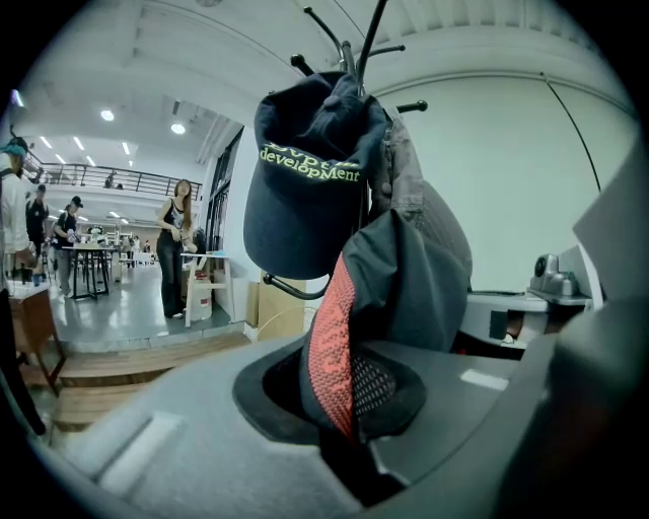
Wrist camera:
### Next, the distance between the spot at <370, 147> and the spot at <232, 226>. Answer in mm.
2349 mm

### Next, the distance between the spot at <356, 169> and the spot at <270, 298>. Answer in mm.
1399 mm

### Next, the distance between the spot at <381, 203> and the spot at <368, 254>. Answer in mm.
93 mm

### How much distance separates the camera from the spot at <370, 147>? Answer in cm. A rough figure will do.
12 cm

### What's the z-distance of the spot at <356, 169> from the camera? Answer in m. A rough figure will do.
0.12 m

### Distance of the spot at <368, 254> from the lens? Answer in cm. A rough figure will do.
9 cm

